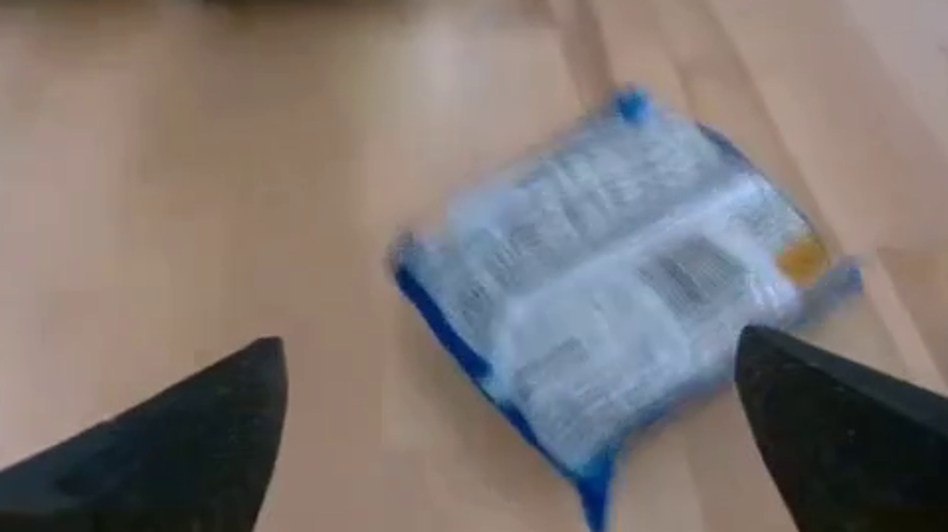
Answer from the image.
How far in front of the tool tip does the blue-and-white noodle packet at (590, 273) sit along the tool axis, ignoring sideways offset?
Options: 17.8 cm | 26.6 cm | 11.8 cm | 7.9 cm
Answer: 7.9 cm
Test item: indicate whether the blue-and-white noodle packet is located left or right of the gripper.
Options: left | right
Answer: right
